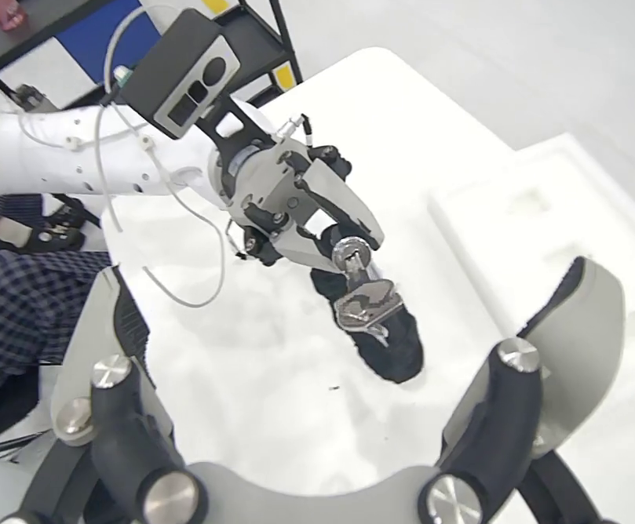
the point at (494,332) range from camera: 17.3 inches
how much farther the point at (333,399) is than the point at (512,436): 15.1 inches
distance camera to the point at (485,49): 54.7 inches
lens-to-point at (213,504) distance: 2.4 inches
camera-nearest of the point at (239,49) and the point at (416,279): The point at (416,279)
